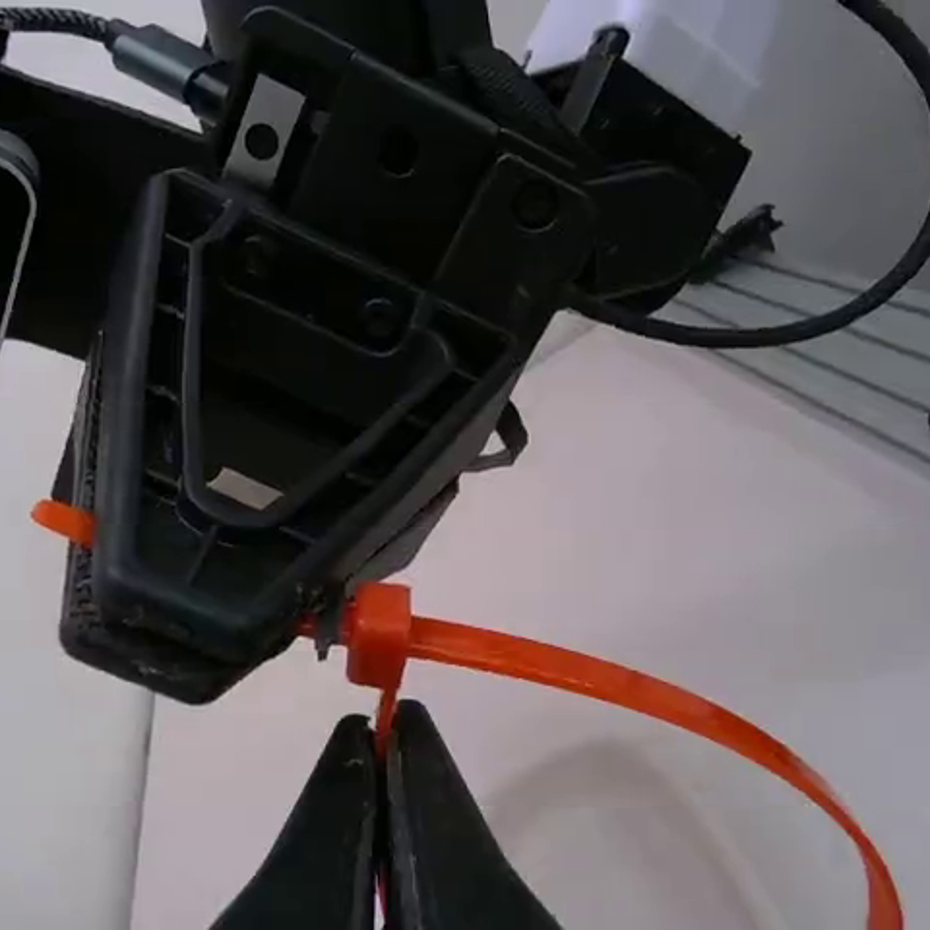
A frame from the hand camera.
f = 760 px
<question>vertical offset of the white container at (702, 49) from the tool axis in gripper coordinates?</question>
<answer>Up 3.4 inches</answer>
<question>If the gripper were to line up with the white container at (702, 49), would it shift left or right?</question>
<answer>Right</answer>
